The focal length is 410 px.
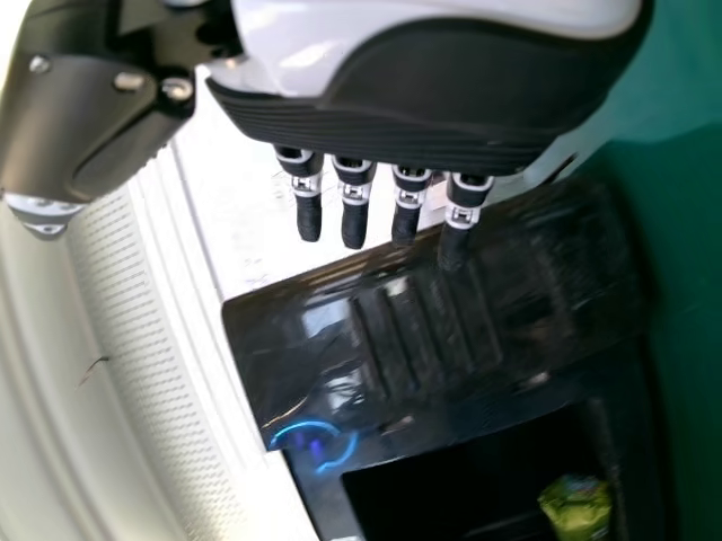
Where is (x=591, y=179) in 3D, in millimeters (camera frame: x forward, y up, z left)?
(234, 40, -134)

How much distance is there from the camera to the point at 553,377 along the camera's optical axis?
0.225 metres

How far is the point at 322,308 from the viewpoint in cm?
23.5

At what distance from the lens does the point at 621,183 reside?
22.9 centimetres

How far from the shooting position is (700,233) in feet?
0.539

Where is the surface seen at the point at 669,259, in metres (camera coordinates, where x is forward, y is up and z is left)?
(0.197, -0.009, -0.166)

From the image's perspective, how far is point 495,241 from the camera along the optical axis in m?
0.231

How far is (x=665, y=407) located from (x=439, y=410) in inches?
6.52

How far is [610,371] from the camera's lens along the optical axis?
23.0 centimetres

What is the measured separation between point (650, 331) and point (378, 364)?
0.185m

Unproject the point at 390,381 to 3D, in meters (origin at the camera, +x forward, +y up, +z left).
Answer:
(0.228, -0.079, -0.008)

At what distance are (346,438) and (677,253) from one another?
224 millimetres

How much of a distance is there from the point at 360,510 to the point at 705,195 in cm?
29.2

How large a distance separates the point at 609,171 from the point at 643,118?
5.9 centimetres

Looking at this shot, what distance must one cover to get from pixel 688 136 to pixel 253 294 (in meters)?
0.250

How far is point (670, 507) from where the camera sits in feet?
0.712

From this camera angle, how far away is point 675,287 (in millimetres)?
198

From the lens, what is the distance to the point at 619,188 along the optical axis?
9.15 inches

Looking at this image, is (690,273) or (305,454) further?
(305,454)
